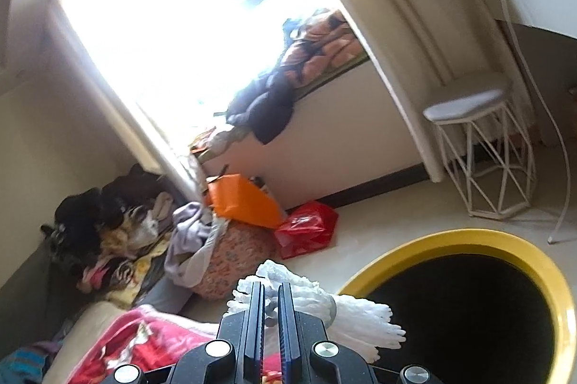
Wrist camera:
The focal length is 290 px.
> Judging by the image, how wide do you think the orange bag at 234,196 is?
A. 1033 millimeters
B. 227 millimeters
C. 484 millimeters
B
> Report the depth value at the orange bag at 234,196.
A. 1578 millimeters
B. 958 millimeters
A
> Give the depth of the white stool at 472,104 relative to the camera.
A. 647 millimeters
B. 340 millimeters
A
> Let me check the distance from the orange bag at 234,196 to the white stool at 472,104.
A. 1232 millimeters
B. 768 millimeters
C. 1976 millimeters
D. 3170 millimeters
A
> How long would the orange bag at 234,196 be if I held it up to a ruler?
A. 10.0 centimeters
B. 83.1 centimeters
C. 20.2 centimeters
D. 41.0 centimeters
D
